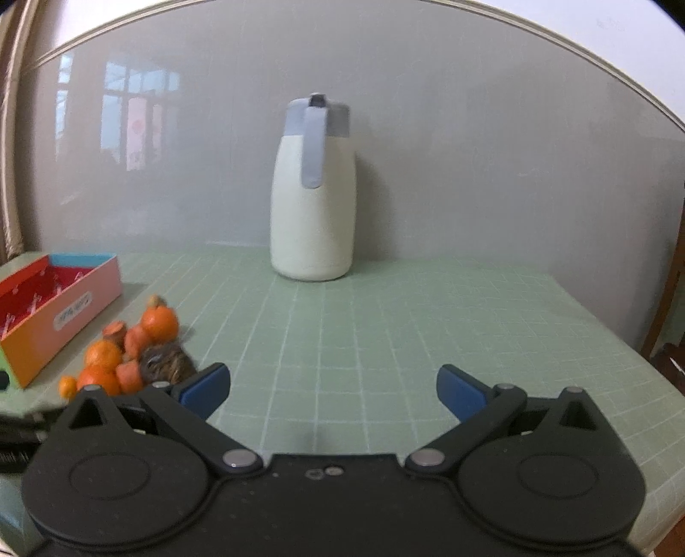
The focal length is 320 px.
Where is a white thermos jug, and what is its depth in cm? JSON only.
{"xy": [315, 178], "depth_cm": 37.2}
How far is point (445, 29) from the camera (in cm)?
42.1
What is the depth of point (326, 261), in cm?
47.1
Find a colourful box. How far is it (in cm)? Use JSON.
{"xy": [60, 300], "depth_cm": 26.0}
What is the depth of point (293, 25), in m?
0.430
